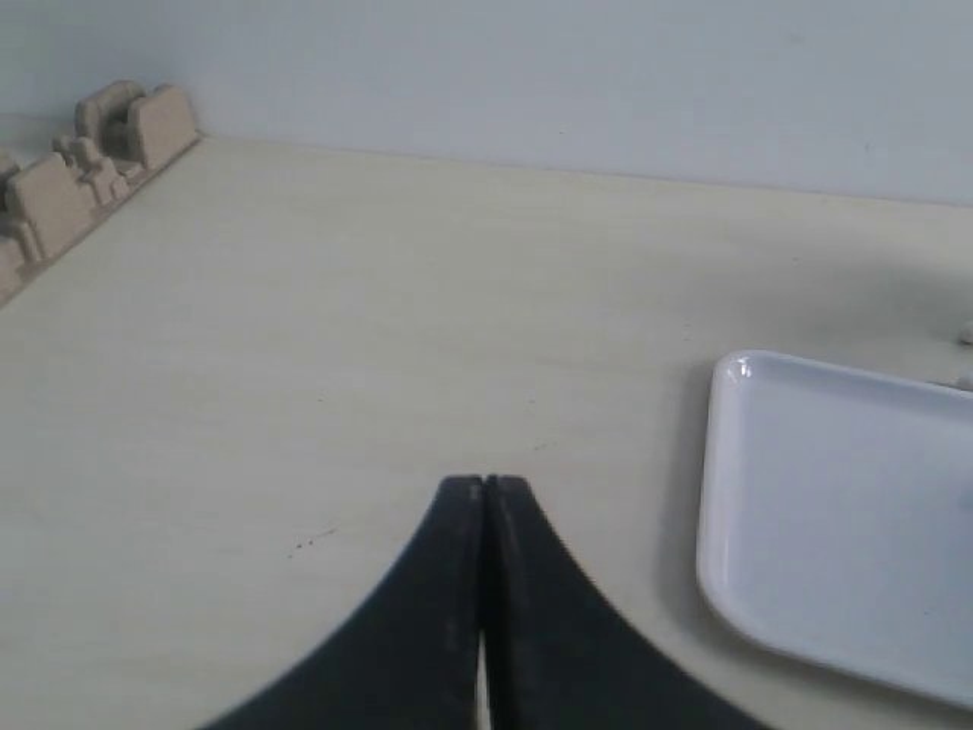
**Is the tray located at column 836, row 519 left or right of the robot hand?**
Right

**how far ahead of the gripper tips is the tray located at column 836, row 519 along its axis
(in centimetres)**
About 19.7 cm

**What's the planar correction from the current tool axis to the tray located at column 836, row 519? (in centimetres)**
Right by 16.2 cm / down by 13.3 cm

